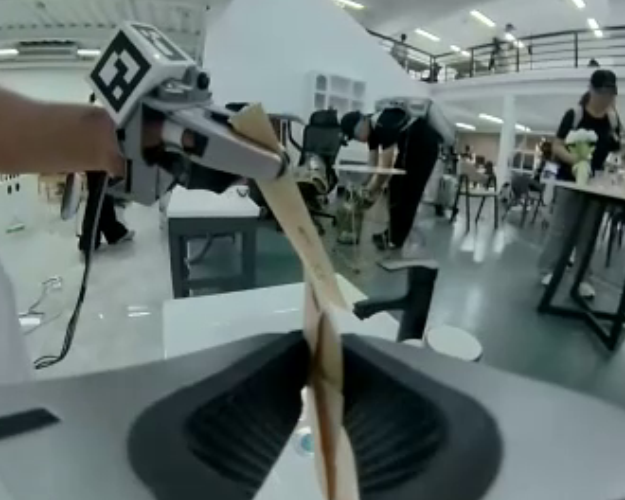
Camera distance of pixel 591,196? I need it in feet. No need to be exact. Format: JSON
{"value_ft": 3}
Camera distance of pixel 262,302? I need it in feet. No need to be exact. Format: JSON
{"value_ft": 2}
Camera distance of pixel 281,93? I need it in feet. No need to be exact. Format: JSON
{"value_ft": 12}
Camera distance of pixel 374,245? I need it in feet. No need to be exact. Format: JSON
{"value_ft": 8}
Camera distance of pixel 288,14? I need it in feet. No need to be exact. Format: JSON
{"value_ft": 10}
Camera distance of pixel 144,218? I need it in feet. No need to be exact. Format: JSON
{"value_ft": 11}
